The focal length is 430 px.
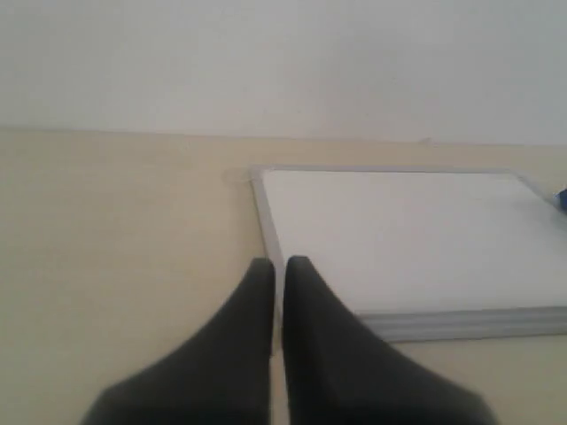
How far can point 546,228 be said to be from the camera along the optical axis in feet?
1.750

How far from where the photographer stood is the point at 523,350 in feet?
1.191

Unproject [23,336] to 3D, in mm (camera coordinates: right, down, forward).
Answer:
(-194, 108, 331)

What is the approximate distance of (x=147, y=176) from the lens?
1.855 feet

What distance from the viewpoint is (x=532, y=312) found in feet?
1.313

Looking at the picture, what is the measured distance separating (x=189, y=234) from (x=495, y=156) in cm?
53.4

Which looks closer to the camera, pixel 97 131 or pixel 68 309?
pixel 68 309

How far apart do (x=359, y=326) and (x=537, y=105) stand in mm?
790

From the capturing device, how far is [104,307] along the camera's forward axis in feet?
1.192

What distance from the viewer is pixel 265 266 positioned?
110 millimetres

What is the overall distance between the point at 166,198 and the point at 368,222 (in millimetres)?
242

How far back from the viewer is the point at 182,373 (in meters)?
0.062

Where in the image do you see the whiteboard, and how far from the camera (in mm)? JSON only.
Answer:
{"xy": [399, 240], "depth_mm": 485}

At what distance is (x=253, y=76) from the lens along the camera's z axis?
2.109 ft

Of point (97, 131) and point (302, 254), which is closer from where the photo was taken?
point (302, 254)

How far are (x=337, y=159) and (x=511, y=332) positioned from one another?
0.349m

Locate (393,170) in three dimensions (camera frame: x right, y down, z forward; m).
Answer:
(0.164, -0.033, 0.641)
